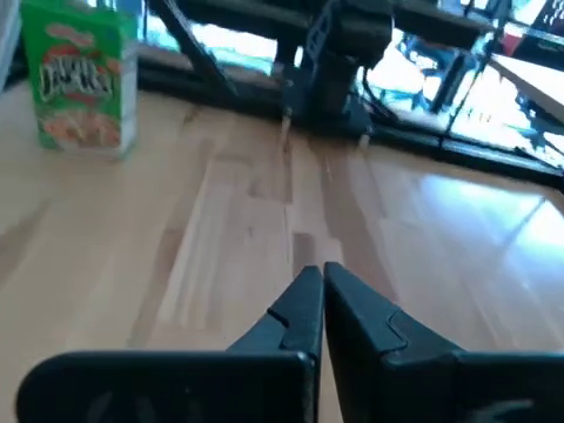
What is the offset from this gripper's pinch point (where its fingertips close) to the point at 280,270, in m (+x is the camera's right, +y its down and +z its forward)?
(-0.014, 0.027, 0.186)

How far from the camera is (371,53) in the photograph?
0.442 m

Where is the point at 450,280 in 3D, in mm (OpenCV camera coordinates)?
(149, 61, 332)

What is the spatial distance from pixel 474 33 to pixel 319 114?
550 mm

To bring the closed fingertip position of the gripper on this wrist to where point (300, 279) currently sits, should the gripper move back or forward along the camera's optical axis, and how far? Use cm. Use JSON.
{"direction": "back", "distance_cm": 1.8}

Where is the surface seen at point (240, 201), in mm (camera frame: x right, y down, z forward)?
(-38, -9, 352)

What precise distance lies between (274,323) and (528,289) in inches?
14.41

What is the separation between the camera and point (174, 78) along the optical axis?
1.646 ft

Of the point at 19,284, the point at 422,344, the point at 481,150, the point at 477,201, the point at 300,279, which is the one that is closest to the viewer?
the point at 422,344

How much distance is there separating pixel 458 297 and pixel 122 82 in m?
0.331

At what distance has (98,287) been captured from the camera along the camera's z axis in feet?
0.808

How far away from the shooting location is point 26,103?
1.318 ft

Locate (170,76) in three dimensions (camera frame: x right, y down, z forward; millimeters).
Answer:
(-146, -177, 504)

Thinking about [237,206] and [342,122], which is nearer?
[237,206]

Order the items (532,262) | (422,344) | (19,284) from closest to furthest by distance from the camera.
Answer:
(422,344)
(19,284)
(532,262)

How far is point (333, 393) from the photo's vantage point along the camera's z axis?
8.89 inches

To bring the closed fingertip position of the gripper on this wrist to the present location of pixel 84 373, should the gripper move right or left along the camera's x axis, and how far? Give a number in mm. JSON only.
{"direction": "left", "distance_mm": 31}

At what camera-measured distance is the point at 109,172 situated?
34.2 cm

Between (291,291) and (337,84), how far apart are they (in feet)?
1.430

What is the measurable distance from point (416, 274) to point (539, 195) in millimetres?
321

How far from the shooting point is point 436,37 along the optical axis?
2.698 ft

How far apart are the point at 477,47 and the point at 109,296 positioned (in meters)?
0.901

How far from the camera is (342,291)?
0.083 m

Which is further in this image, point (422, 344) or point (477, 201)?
point (477, 201)

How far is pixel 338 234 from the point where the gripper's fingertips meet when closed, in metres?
0.242

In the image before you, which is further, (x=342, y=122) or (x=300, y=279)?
(x=342, y=122)

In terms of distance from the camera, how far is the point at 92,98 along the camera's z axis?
31.9 centimetres
